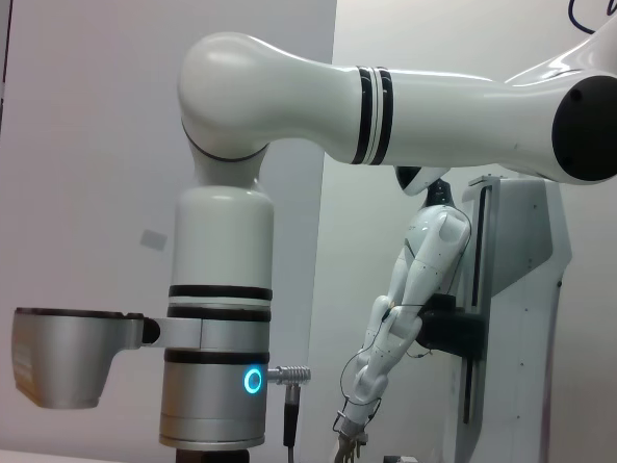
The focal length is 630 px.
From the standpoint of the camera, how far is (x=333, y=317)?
2.57 m

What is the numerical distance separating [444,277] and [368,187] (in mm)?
703

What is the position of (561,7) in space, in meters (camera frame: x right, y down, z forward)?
(1.018, -0.903, 2.583)

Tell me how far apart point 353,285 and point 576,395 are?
103.3cm

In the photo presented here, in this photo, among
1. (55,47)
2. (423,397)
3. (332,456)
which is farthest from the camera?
(423,397)

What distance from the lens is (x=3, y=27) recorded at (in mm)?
790

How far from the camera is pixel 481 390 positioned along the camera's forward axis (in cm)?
200.0

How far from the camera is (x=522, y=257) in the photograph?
196.4 centimetres

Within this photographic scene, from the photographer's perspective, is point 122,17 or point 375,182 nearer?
point 122,17

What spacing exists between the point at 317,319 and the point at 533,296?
88.9cm

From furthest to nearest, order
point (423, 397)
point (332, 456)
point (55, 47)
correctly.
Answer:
point (423, 397) > point (332, 456) > point (55, 47)

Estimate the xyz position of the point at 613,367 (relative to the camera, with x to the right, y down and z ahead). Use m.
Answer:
(1.251, 0.561, 2.622)

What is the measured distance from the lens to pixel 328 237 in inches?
101.95

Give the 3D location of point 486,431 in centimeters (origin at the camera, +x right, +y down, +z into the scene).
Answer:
(55.7, 62.6, 199.5)

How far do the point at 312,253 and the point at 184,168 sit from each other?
0.19 m

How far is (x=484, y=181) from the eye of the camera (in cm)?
202.3

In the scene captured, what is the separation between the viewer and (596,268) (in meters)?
2.63

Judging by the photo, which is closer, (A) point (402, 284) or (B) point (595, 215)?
(A) point (402, 284)

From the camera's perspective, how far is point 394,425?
2.51m

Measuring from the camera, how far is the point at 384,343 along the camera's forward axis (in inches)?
74.21

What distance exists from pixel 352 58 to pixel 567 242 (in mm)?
1134

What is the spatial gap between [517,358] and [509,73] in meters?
1.21

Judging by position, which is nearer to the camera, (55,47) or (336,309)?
(55,47)
